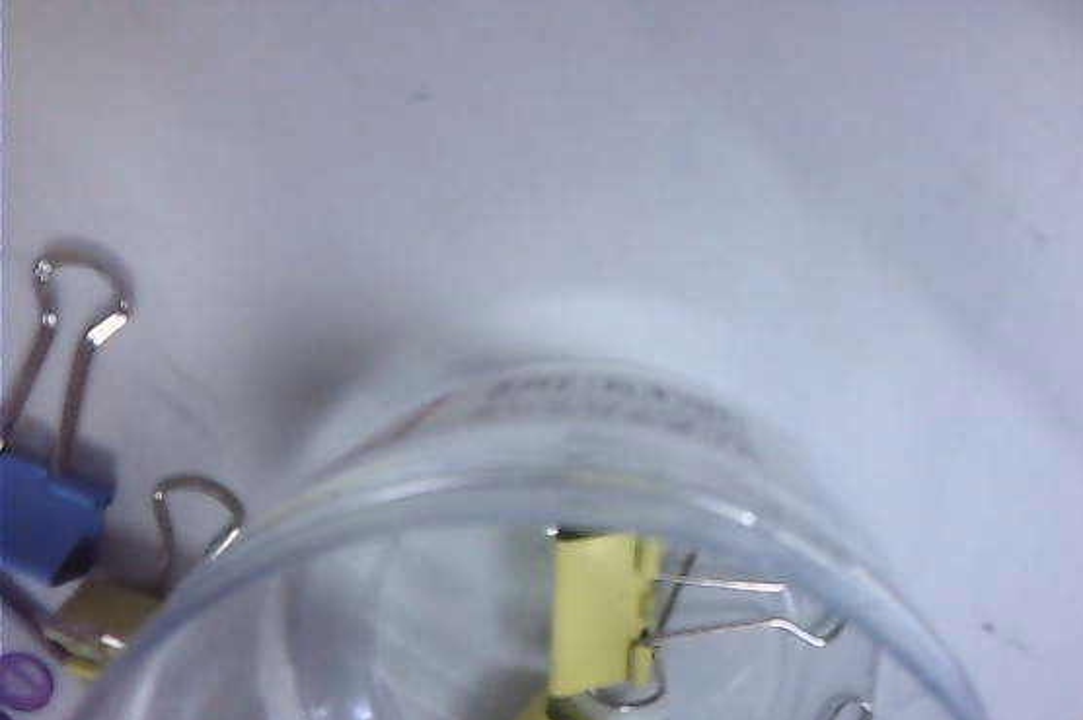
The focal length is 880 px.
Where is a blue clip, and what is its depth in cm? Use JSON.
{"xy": [49, 506], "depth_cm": 13.3}
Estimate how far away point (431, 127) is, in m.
0.125
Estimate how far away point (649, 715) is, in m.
0.149
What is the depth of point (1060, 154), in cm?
12.5
